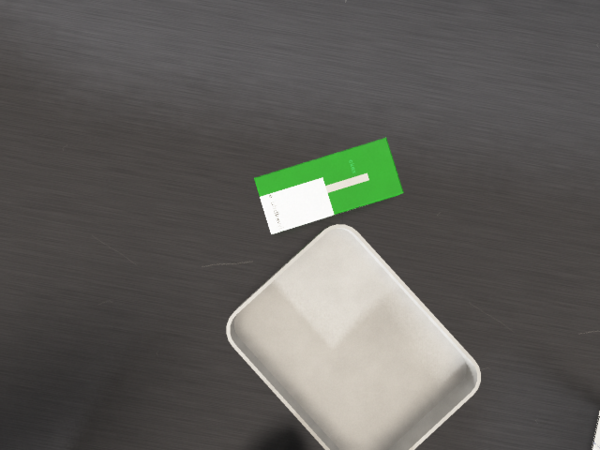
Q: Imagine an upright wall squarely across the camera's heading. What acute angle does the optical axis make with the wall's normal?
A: 89 degrees.
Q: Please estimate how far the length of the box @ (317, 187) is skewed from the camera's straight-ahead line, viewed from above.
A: 71 degrees.
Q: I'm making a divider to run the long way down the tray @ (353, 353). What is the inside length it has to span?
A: 15.0 cm.
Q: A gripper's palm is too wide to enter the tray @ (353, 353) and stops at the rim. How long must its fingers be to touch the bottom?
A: 1.9 cm.
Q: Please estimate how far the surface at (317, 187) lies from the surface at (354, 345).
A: 12.1 cm.
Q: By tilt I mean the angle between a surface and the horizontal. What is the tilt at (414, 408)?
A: 0 degrees.
